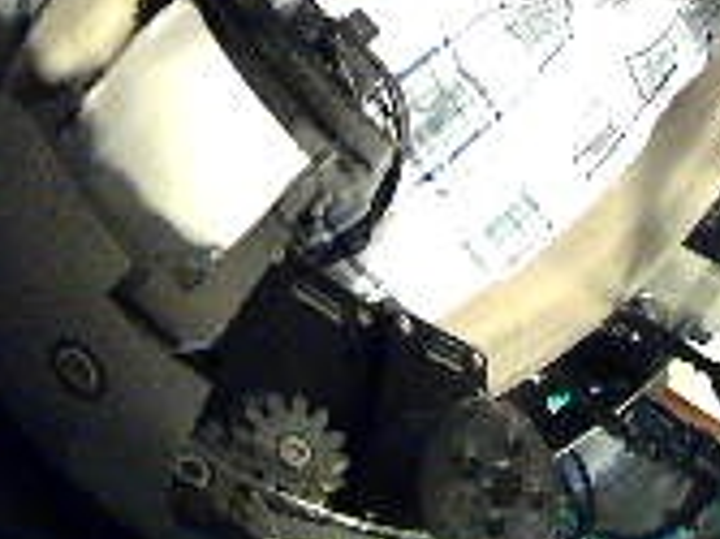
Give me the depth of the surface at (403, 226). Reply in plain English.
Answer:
From the viewpoint of this photo, the surface at (403, 226) is 12.0 cm away.
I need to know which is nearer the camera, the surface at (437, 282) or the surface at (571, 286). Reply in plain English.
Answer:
Of the surface at (437, 282) and the surface at (571, 286), the camera is closer to the surface at (437, 282).
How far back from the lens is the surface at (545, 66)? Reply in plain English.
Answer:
Measured from the camera, the surface at (545, 66) is 9.6 cm away.
